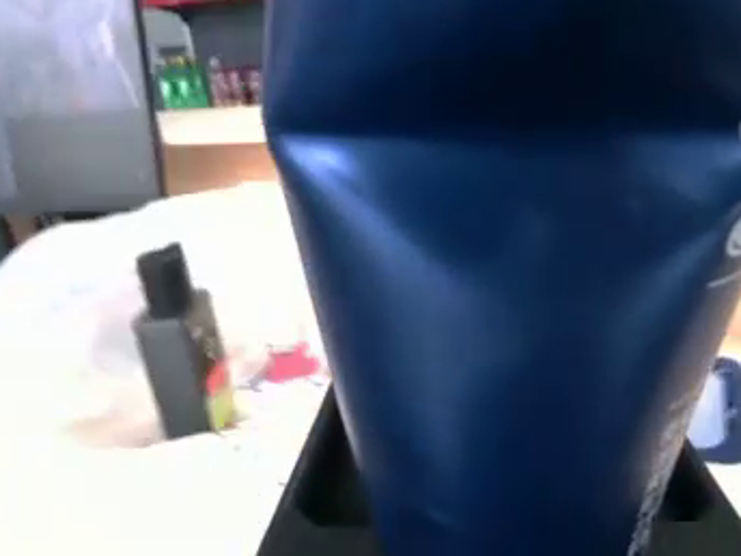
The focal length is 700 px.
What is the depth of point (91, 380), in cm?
52.6
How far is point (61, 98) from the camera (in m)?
0.735
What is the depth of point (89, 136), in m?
0.743
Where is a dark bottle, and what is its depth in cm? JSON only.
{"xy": [175, 326], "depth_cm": 44.8}
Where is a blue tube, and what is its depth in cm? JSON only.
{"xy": [548, 115], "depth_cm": 4.3}
